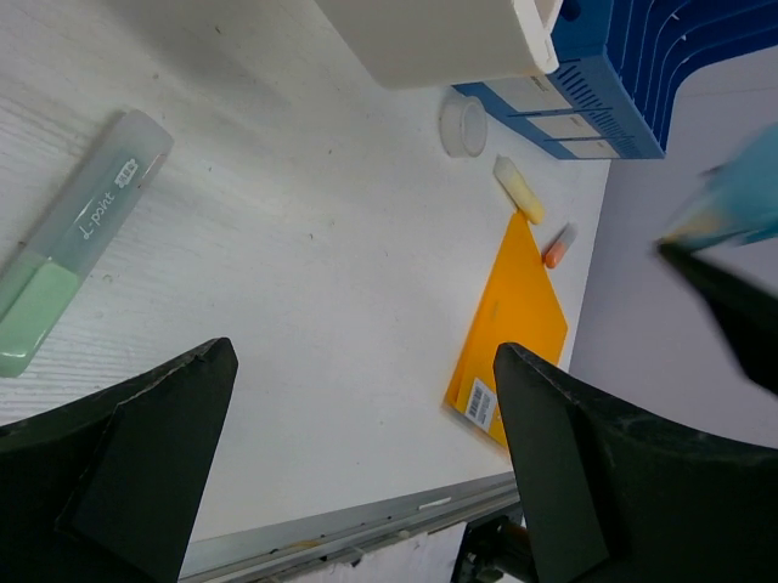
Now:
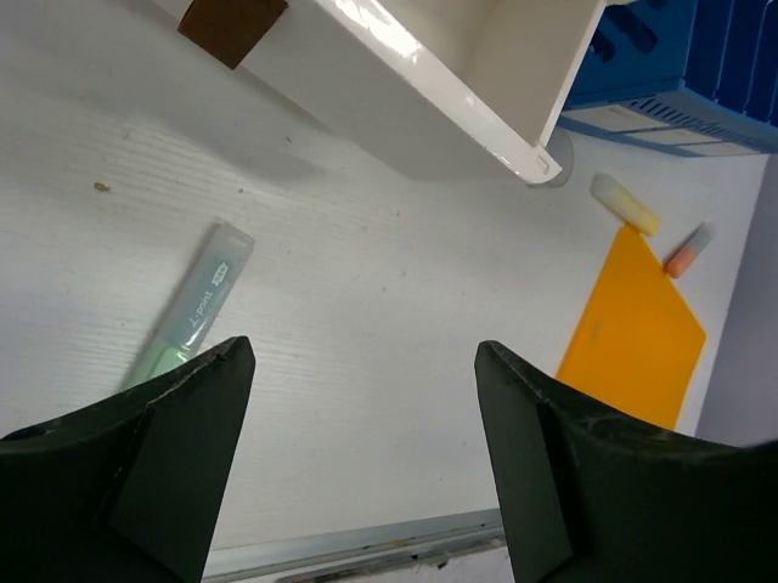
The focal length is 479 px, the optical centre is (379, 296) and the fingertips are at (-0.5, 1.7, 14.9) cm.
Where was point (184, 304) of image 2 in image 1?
[71, 208]
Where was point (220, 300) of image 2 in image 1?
[124, 209]
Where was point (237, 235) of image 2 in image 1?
[152, 127]
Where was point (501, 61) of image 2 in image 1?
out of view
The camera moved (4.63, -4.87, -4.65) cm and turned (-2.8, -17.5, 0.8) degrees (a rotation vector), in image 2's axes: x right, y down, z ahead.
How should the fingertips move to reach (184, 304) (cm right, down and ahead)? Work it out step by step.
Match in image 1: (71, 208)
Lens distortion: small
Without the rotation = (71, 208) rotated by (2.8, 17.5, -0.8) degrees = (246, 199)
Parallax in y = 199 - 304 = -105 px
Pixels from centre = 199 - 296 = -97 px
Depth = (focal length * move down - pixels from centre * move ahead) / parallax = (479 * (-4.87) - (-97) * (-4.65)) / (-105) = (-2332.73 - 451.05) / (-105) = -2783.78 / (-105) = 26.5 cm
Right of the camera = (x - centre x) * depth / focal length = (184 - 379) * 26.5 / 479 = -10.8 cm
Down from the camera = (y - centre y) * depth / focal length = (304 - 296) * 26.5 / 479 = 0.4 cm
From the fingertips = (right, down, depth) - fingertips = (-10.8, 0.4, 26.5) - (-0.5, 1.7, 14.9) = (-10.3, -1.3, 11.6) cm
Would closing now pinch that exact spot? no
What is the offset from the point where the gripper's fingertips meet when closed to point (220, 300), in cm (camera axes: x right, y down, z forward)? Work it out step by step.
Match in image 1: (124, 209)
Lens distortion: small
Without the rotation = (124, 209) rotated by (2.8, 17.5, -0.8) degrees = (287, 197)
Parallax in y = 197 - 300 = -103 px
Pixels from centre = 197 - 296 = -99 px
Depth = (focal length * move down - pixels from centre * move ahead) / parallax = (479 * (-4.87) - (-99) * (-4.65)) / (-103) = (-2332.73 - 460.35) / (-103) = -2793.08 / (-103) = 27.1 cm
Right of the camera = (x - centre x) * depth / focal length = (220 - 379) * 27.1 / 479 = -9.0 cm
Down from the camera = (y - centre y) * depth / focal length = (300 - 296) * 27.1 / 479 = 0.2 cm
From the fingertips = (right, down, depth) - fingertips = (-9.0, 0.2, 27.1) - (-0.5, 1.7, 14.9) = (-8.5, -1.5, 12.2) cm
Would closing now pinch that exact spot? no
